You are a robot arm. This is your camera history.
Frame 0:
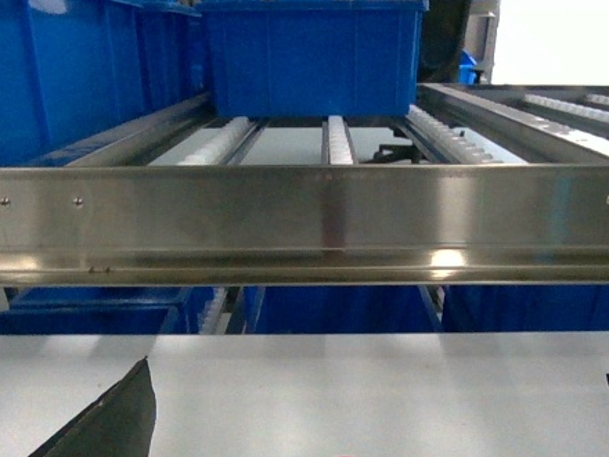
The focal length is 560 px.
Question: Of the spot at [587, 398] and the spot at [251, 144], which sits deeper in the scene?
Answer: The spot at [251, 144].

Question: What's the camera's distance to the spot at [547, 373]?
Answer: Approx. 46.3 cm.

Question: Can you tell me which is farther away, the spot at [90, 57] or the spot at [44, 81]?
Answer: The spot at [90, 57].

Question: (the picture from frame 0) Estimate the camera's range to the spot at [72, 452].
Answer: Approx. 7.4 cm.

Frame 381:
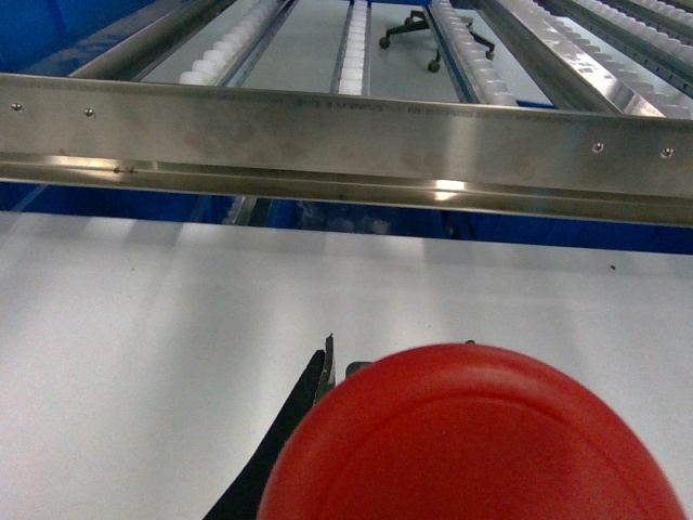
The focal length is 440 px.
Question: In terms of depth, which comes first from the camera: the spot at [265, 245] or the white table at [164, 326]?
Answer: The white table at [164, 326].

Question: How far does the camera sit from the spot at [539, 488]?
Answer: Approx. 6.7 cm.

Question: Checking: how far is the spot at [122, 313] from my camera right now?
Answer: Approx. 40.0 cm.

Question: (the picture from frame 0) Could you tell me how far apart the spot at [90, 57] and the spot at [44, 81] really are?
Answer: Approx. 12.6 cm.

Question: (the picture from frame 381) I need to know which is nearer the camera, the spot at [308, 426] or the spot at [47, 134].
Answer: The spot at [308, 426].

